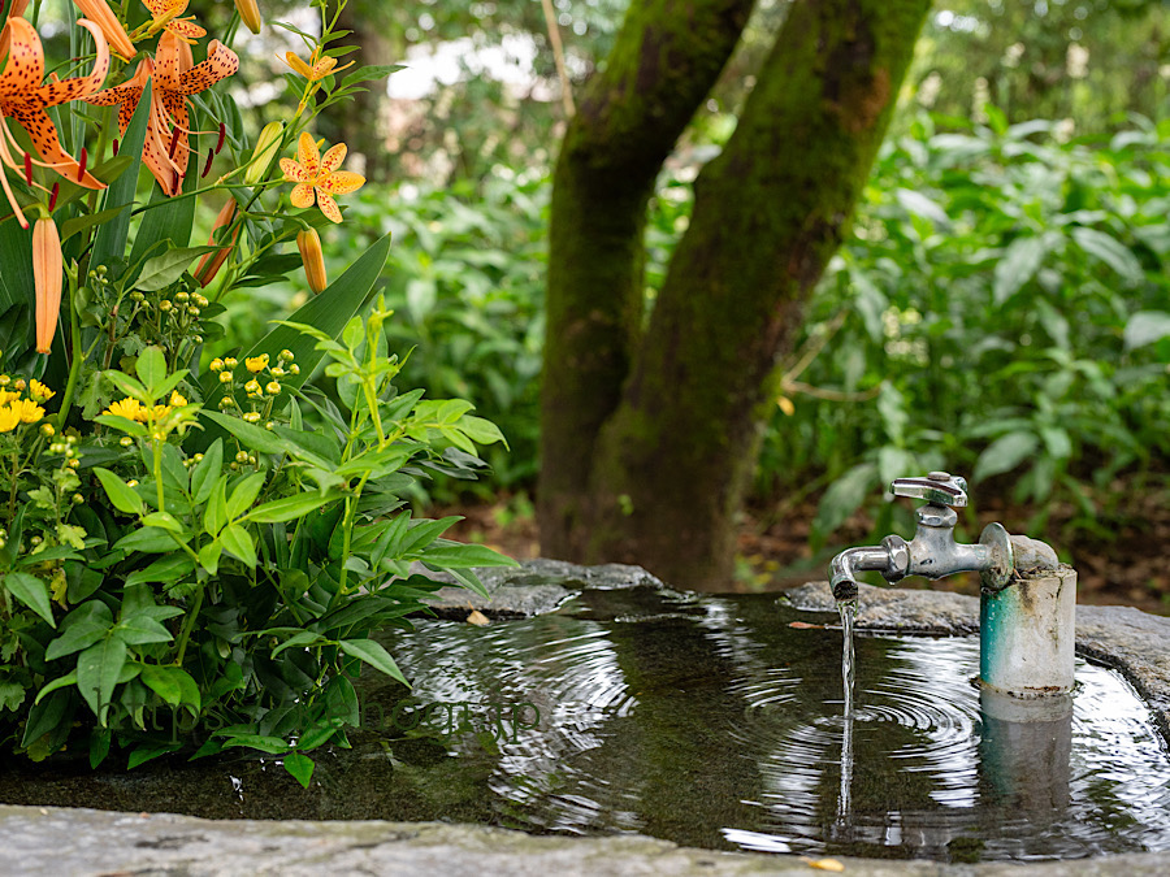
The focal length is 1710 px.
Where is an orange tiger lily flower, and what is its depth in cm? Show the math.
Position in the image: (168, 103)
Edges: (147, 166), (187, 46)
Span in the image = sqrt((187 - 147)**2 + (166 - 46)**2) = 126 px
Real span ~ 8.2 cm
Depth = focal length * real span / span in the image = 1710 * 8.2 / 126 = 111.3 cm
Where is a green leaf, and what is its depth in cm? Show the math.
Position in the image: (311, 315)
Edges: (191, 439), (389, 252)
Span in the image = sqrt((389 - 191)**2 + (439 - 252)**2) = 272 px
Real span ~ 18.6 cm
Depth = focal length * real span / span in the image = 1710 * 18.6 / 272 = 116.9 cm
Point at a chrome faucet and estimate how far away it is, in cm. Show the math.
Position in the image: (928, 542)
Edges: (832, 563), (1001, 526)
Span in the image = sqrt((1001 - 832)**2 + (563 - 526)**2) = 173 px
Real span ~ 12.3 cm
Depth = focal length * real span / span in the image = 1710 * 12.3 / 173 = 121.6 cm
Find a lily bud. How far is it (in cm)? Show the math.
Position in the image: (47, 279)
Edges: (47, 217), (47, 352)
Span in the image = 352 - 217 = 135 px
Real span ~ 7.8 cm
Depth = focal length * real span / span in the image = 1710 * 7.8 / 135 = 98.8 cm
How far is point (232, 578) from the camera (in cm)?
108.1
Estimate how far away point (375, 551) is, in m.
1.049
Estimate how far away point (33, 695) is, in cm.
106.4
